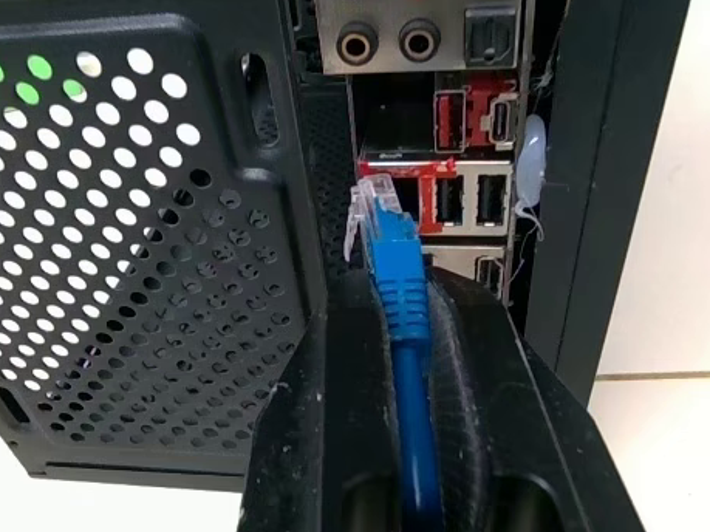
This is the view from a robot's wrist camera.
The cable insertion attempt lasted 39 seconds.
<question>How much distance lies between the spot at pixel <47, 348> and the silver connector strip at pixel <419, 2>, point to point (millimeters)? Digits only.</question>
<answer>144</answer>
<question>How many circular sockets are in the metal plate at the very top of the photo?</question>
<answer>There are two circular sockets.</answer>
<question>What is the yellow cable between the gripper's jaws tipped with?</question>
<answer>The cable is blue, not yellow, and it has a clear plastic plug at its tip.</answer>
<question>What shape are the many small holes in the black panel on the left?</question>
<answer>Round or slightly oval</answer>
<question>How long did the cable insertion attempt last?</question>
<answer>39 seconds</answer>
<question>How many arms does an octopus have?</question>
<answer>An octopus has eight arms.</answer>
